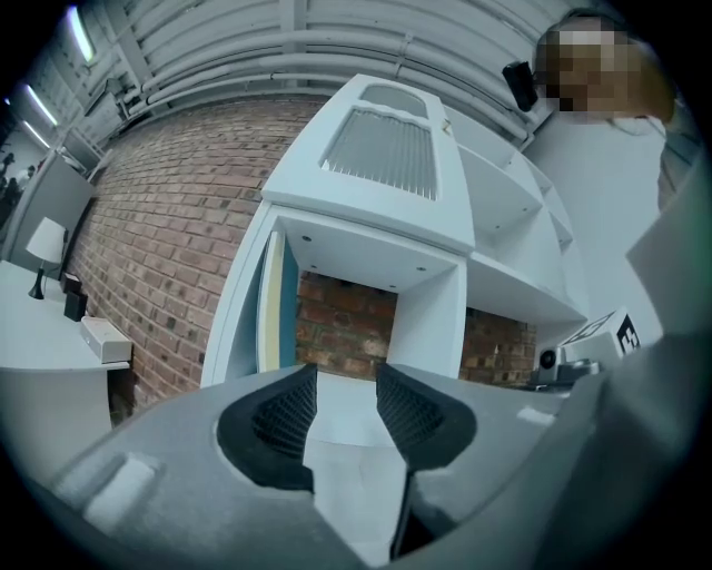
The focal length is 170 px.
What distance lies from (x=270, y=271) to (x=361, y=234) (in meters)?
0.114

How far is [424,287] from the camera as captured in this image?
0.973 feet

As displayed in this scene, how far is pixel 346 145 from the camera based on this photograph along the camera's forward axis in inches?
9.11

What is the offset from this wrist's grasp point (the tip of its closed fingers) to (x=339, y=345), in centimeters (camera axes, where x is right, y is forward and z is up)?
(-4.7, 34.3, -12.2)

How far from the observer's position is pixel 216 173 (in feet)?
1.723

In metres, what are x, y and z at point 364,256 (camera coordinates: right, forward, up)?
(0.017, 0.261, 0.042)

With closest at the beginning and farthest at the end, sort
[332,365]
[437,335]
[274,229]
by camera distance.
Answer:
1. [274,229]
2. [437,335]
3. [332,365]

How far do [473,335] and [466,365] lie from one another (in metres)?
0.109

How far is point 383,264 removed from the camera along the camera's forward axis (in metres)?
0.275

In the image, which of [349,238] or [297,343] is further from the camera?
[297,343]

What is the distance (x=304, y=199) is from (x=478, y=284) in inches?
13.66

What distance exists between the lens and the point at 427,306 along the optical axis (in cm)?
27.0

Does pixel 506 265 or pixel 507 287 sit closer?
pixel 507 287

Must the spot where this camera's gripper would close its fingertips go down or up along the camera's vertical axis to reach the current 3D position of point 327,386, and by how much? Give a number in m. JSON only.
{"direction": "down", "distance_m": 0.140}

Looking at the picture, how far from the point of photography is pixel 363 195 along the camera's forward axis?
19.5 cm

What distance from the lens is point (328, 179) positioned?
0.195m

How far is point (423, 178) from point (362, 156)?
4.02 inches

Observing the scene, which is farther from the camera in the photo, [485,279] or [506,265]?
[506,265]

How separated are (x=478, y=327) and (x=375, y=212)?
59.7 centimetres

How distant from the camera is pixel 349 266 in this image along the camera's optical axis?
0.317 meters

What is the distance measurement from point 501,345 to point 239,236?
1.045 meters

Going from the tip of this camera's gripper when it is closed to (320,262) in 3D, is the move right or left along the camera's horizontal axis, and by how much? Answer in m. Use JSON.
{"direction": "left", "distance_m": 0.072}

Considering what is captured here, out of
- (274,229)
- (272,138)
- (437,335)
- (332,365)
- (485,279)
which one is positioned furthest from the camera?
(272,138)

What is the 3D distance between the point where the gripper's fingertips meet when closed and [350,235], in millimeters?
152

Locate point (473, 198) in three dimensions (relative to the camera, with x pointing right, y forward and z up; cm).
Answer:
(37.6, 43.0, 26.7)

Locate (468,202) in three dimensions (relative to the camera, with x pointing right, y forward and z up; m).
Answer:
(0.183, 0.221, 0.129)

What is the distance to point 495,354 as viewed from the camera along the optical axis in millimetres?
508
